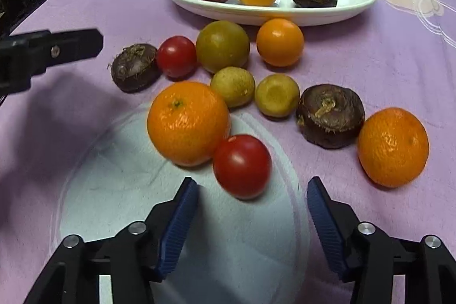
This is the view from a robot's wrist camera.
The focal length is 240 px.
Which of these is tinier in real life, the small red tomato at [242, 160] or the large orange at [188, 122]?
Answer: the small red tomato
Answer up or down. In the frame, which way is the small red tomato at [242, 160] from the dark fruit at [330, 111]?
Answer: down
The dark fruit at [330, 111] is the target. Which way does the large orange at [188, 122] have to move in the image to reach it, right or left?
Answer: right
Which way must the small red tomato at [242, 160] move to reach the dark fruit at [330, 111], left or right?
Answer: right
